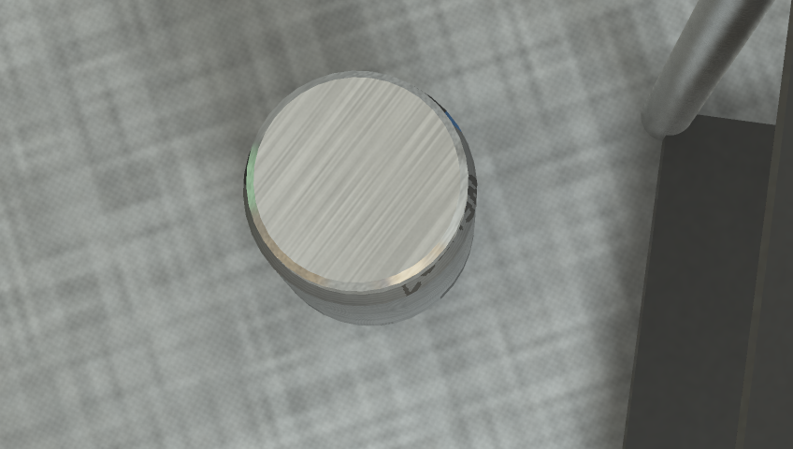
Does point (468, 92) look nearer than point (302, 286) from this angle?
No

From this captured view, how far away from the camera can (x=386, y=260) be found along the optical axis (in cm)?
57.3

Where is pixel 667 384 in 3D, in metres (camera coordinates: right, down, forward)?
(0.078, 0.046, 0.664)

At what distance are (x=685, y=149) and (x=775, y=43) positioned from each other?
0.148 ft

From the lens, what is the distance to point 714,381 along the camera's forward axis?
0.664 metres

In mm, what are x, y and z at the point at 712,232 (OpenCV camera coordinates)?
(91, 2, 669)

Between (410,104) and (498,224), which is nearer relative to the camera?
(410,104)

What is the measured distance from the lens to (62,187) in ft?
2.252

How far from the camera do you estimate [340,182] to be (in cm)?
57.5

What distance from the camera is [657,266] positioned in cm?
66.8

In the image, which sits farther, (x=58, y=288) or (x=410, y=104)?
(x=58, y=288)

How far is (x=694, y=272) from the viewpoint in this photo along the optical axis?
66.7 cm

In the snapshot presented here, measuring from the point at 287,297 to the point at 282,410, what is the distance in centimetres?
3.3

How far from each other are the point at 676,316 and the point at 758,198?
0.137 ft

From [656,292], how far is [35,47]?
0.651 ft

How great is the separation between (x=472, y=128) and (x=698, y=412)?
10.7cm

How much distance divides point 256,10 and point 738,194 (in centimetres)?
15.3

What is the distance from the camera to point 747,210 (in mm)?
669

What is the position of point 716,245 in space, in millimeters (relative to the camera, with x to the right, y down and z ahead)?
(93, 6, 668)

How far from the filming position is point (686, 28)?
55.0 centimetres

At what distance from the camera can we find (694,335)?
2.184ft
